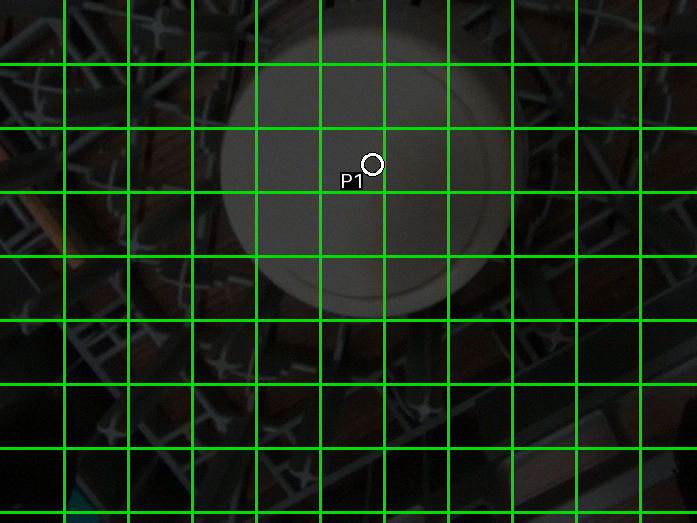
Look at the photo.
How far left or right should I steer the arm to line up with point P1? Left: 2 mm.
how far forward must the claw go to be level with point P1 116 mm.
